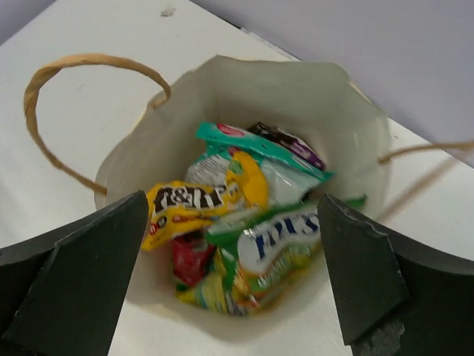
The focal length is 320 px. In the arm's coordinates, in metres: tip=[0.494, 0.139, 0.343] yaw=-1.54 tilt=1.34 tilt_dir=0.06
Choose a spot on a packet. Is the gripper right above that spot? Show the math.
Packet: at (279, 135)
Going straight down, the gripper lands at: (253, 242)
Gap right in the picture ≈ 0.022 m
Gap up in the picture ≈ 0.131 m
Picture right, in the arm's axes = (cos(yaw), sin(yaw)) = (cos(-1.54), sin(-1.54)) = (0.031, -1.000)
Picture up, in the arm's axes = (-sin(yaw), cos(yaw)) = (1.000, 0.031)
Move = gap right * picture right + gap up * picture up = 0.022 * (0.031, -1.000) + 0.131 * (1.000, 0.031) = (0.132, -0.018) m
Goal = tip + move = (0.494, 0.139) + (0.132, -0.018) = (0.626, 0.121) m
Distance to move = sqrt(0.132^2 + (-0.018)^2) = 0.133 m
Lined up (within 0.02 m)? 0.133 >= 0.02, so no
